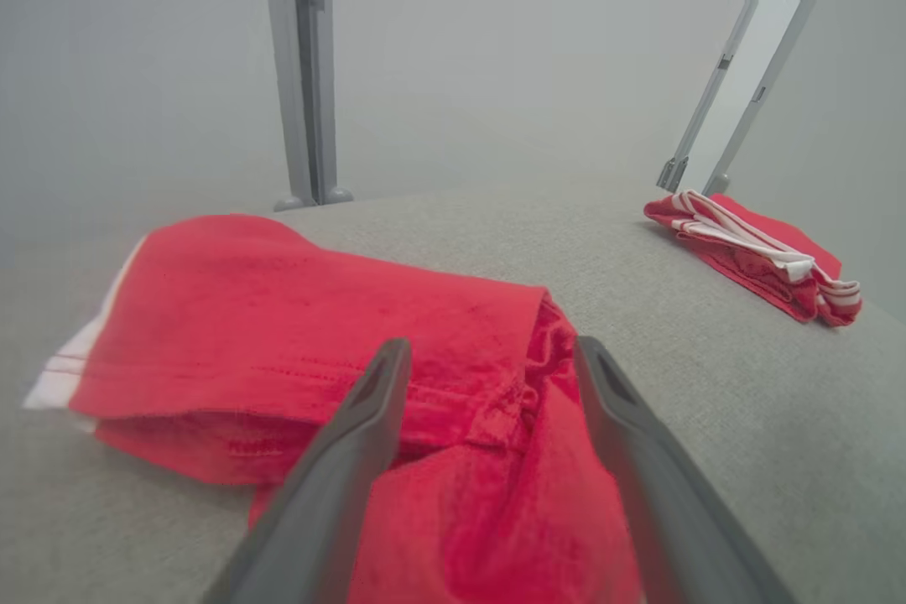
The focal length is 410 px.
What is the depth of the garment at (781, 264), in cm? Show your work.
Actual span ~ 17.7 cm
Opposite edges: (670, 196), (858, 311)
Span in pixels = sqrt((858 - 670)**2 + (311 - 196)**2) = 220 px
Distance from the camera = focal length * actual span / span in pixels = 410 * 17.7 / 220 = 33.0 cm
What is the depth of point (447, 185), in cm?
75.0
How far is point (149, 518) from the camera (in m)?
0.134
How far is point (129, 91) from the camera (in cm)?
40.4
